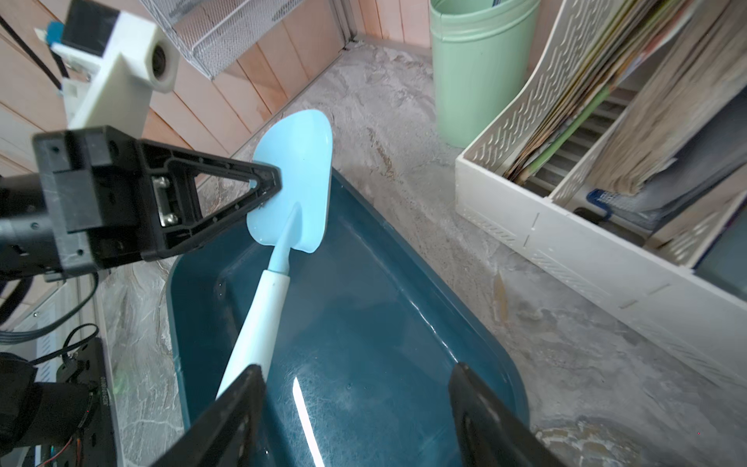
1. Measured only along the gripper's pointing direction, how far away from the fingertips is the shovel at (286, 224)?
101mm from the fingertips.
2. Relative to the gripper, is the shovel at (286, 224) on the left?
yes
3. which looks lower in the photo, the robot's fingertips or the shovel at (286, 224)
In the photo, the robot's fingertips appear lower than the shovel at (286, 224).
